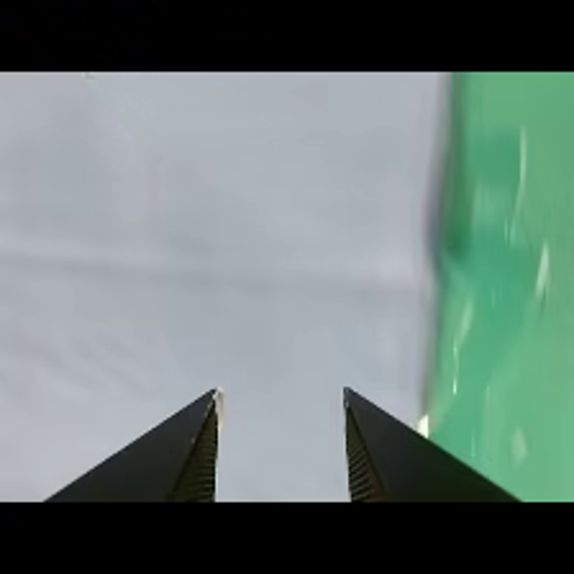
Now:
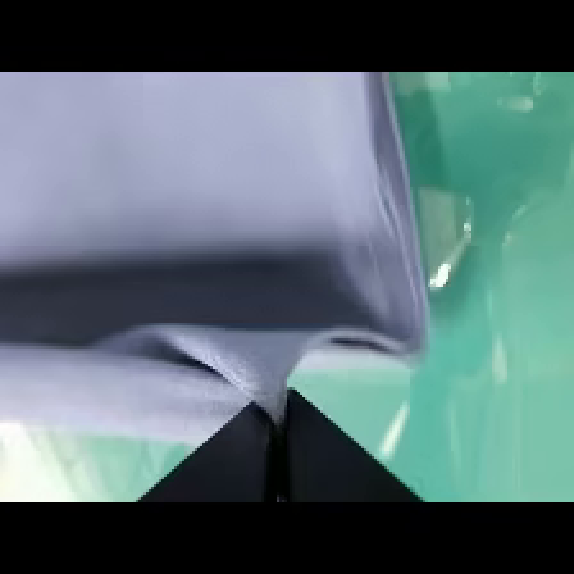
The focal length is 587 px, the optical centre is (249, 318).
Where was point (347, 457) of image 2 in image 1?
on the gripper
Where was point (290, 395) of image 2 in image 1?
on the gripper
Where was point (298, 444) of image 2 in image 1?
on the gripper
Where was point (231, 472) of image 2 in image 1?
on the gripper
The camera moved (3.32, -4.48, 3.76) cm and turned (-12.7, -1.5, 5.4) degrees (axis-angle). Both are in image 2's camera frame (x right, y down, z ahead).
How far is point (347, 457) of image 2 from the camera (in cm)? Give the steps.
Match in image 1: it moves with the camera, so can't triangulate
Depth: about 12.0 cm
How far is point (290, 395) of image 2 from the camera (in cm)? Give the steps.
Match in image 1: it moves with the camera, so can't triangulate
Depth: about 16.0 cm
